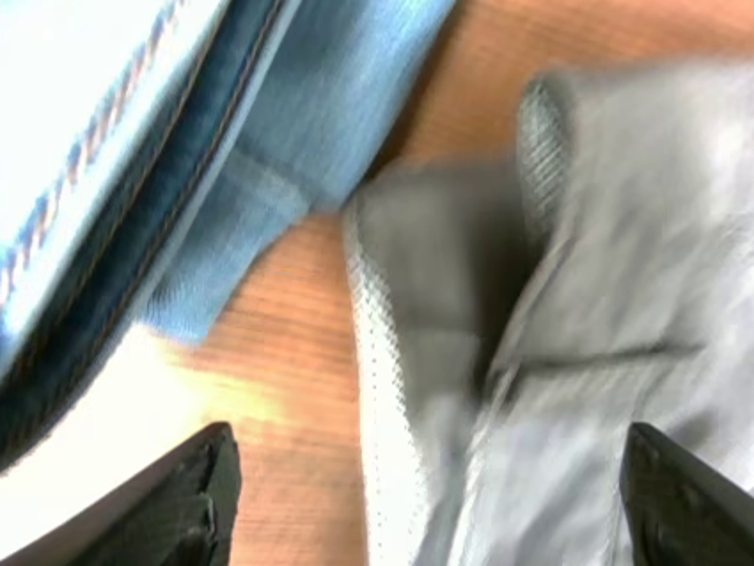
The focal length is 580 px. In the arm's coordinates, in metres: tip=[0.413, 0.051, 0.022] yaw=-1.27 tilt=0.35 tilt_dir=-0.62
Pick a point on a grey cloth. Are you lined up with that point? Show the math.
Grey cloth: at (715, 275)
Spot straight below the gripper: (387, 364)
Gap right in the image ≈ 0.086 m
Gap up in the image ≈ 0.014 m
Image right, in the arm's axes = (cos(yaw), sin(yaw)) = (cos(-1.27), sin(-1.27)) = (0.296, -0.955)
Image up, in the arm's axes = (-sin(yaw), cos(yaw)) = (0.955, 0.296)
Move = gap right × image right + gap up × image up = 0.086 × (0.296, -0.955) + 0.014 × (0.955, 0.296) = (0.039, -0.078) m
Goal = tip + move = (0.413, 0.051) + (0.039, -0.078) = (0.452, -0.027) m
Distance to move = √(0.039² + (-0.078)²) = 0.087 m
Lined up (within 0.02 m)? 0.087 ≥ 0.02, so no
